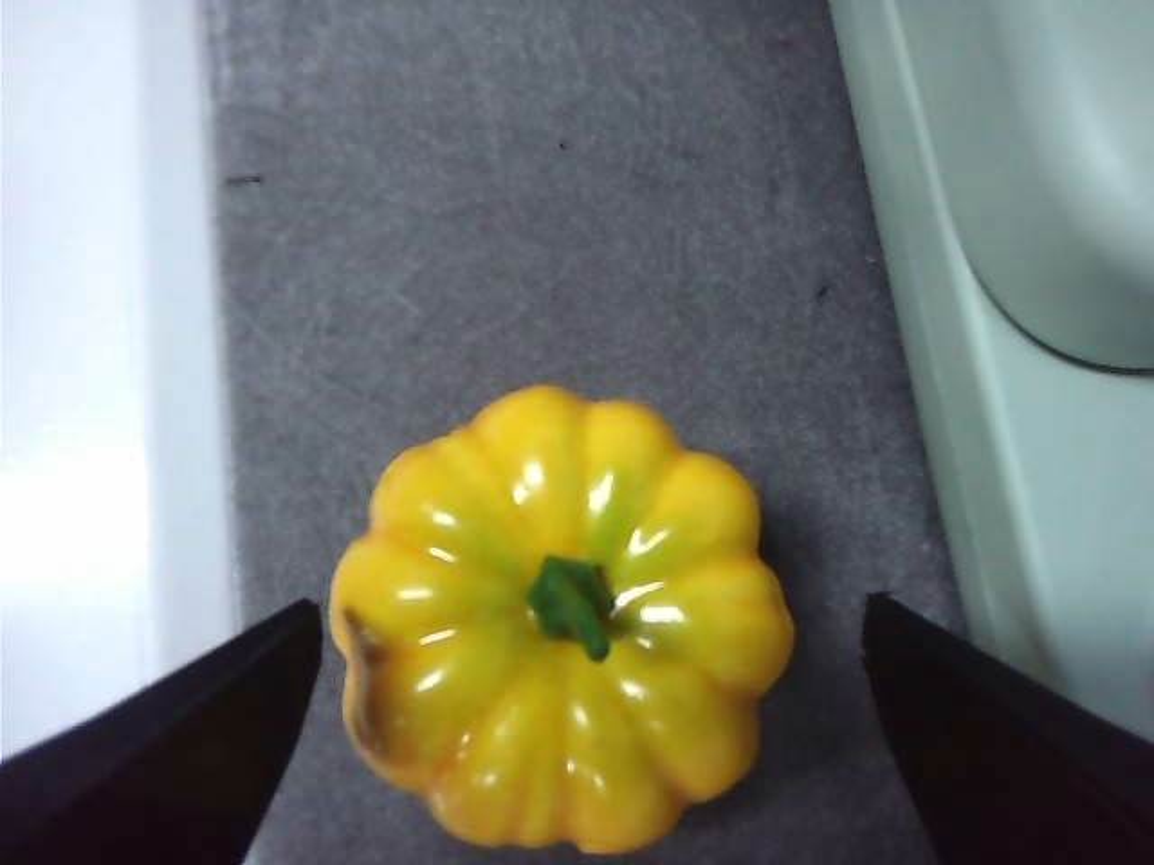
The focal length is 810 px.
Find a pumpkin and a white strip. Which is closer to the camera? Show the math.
Pumpkin: at (563, 712), depth: about 11.3 cm
White strip: at (91, 453), depth: about 18.5 cm
Comparison: 11.3 < 18.5
Answer: pumpkin
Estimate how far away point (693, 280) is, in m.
0.197
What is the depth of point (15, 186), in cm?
19.8
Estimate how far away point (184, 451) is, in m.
0.186
